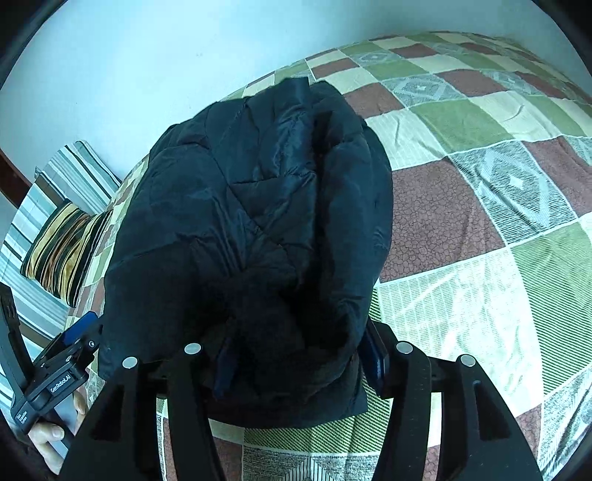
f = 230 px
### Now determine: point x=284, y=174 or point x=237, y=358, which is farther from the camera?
Point x=284, y=174

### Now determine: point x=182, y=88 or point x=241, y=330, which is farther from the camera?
Point x=182, y=88

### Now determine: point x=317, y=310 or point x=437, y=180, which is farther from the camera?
Point x=437, y=180

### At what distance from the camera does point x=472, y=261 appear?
11.9 cm

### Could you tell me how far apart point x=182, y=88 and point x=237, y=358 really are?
90.9 cm

